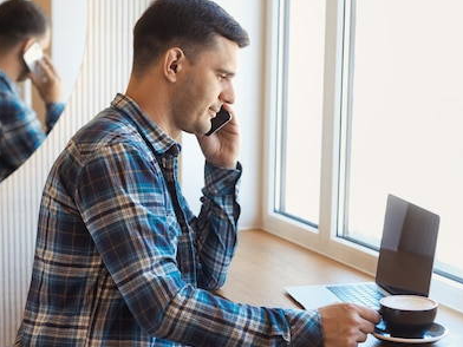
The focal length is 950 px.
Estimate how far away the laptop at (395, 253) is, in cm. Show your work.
Endpoints: (307, 309), (419, 206)
True size ≈ 32.6 cm
Apparent size = √((419 − 307)² + (309 − 206)²) = 152 px
Distance = focal length × true size / apparent size = 950 × 32.6 / 152 = 203.8 cm
